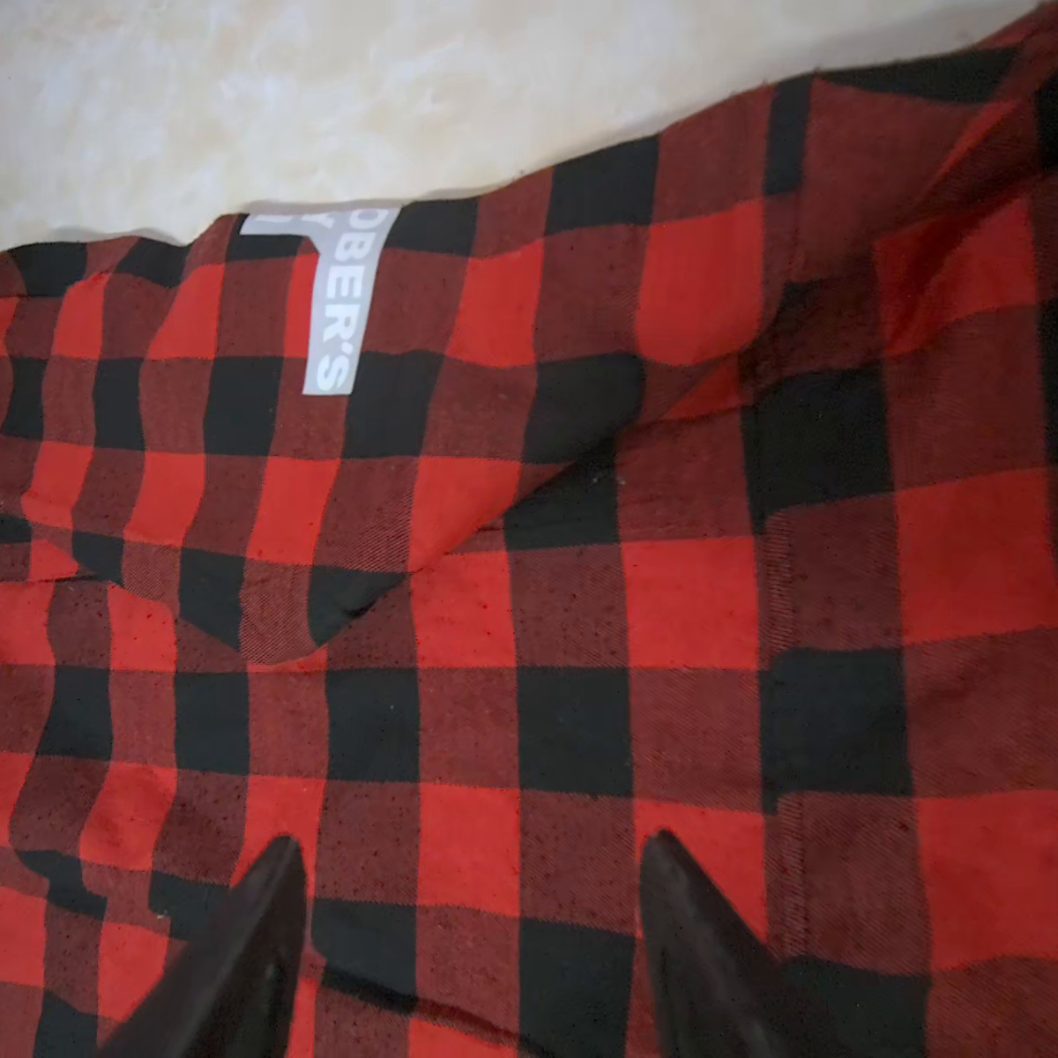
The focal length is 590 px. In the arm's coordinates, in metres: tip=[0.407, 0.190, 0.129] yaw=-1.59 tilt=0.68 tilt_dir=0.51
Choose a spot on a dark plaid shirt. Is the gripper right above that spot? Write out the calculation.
Dark plaid shirt: pixel (791, 523)
Spot straight below the gripper: (585, 728)
Error right in the image: about 0.063 m
Error up in the image: about 0.060 m
Image right, in the arm's axes = (cos(yaw), sin(yaw)) = (cos(-1.59), sin(-1.59)) = (-0.019, -1.000)
Image up, in the arm's axes = (-sin(yaw), cos(yaw)) = (1.000, -0.019)
Move = error right * image right + error up * image up = 0.063 * (-0.019, -1.000) + 0.060 * (1.000, -0.019) = (0.059, -0.064) m
Goal = tip + move = (0.407, 0.190) + (0.059, -0.064) = (0.466, 0.126) m
Length of the move = sqrt(0.059^2 + (-0.064)^2) = 0.087 m
Lined up (within 0.02 m)? 0.087 >= 0.02, so no
